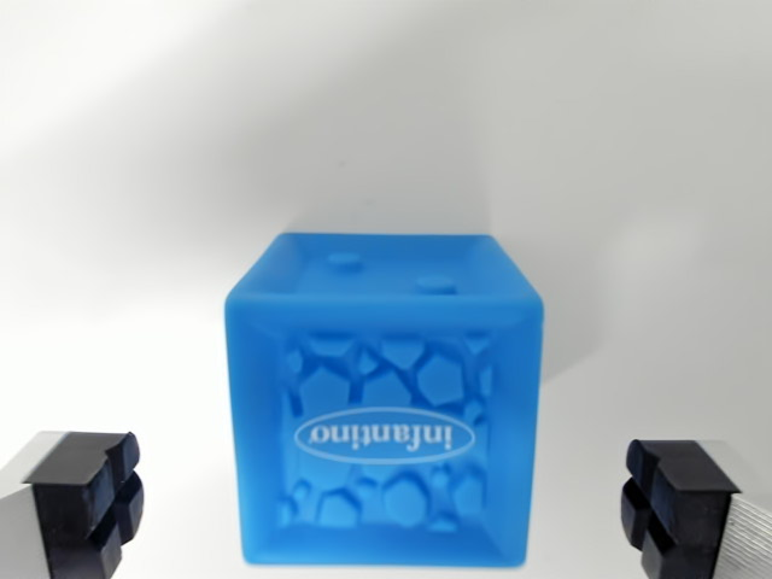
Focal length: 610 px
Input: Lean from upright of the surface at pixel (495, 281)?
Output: 0 deg
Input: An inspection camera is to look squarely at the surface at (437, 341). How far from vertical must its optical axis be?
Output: 1 deg
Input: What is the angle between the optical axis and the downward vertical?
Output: 17 deg
